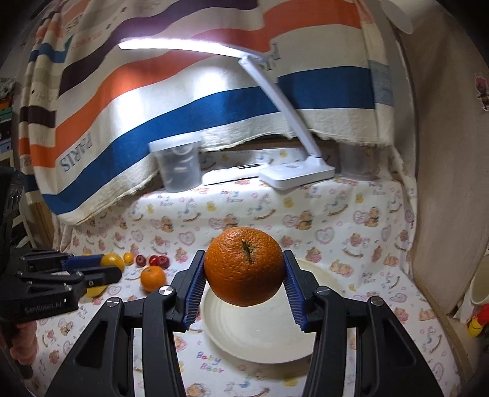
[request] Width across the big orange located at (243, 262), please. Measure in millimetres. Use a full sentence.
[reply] The real-world width of the big orange located at (243, 262) is close to 44mm.
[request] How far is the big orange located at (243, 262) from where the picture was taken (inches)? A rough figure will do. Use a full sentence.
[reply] Measured from the camera, the big orange located at (243, 262) is 4in away.
